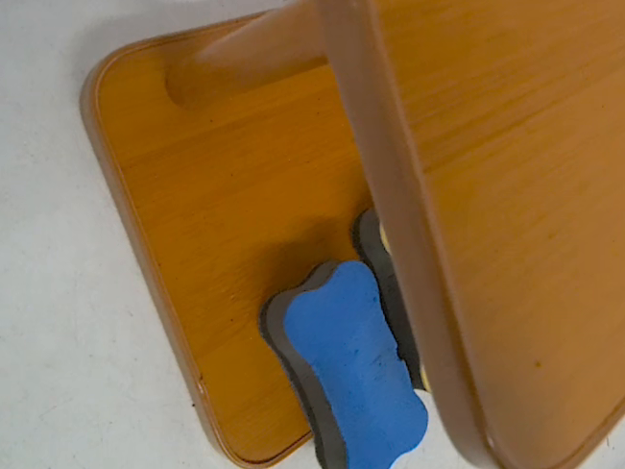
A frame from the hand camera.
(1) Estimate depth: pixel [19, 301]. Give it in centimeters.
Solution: 19.6 centimeters
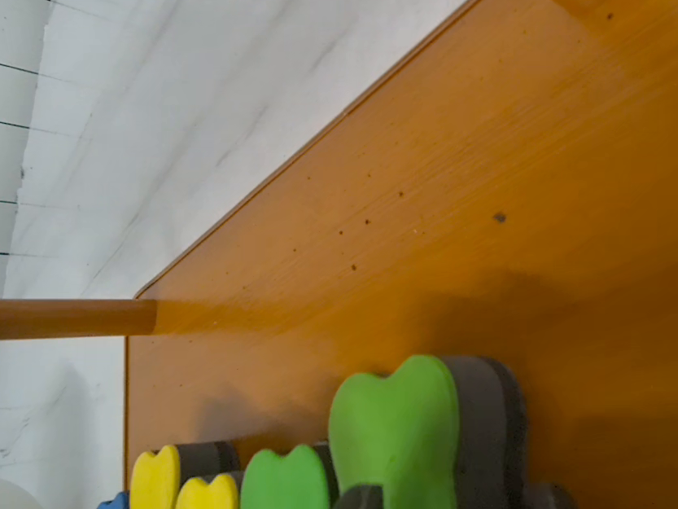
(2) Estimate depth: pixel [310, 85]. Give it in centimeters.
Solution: 20.2 centimeters
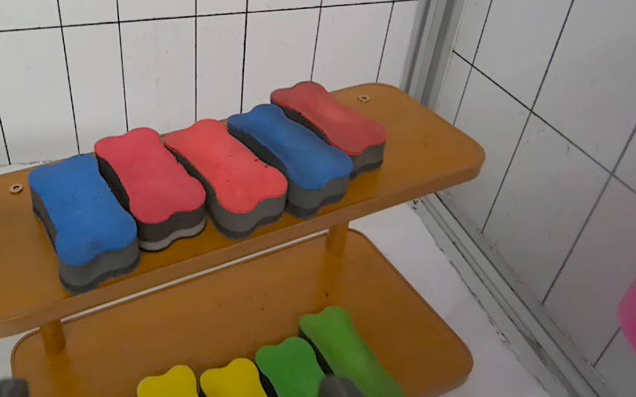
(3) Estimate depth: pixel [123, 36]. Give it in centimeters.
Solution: 46.0 centimeters
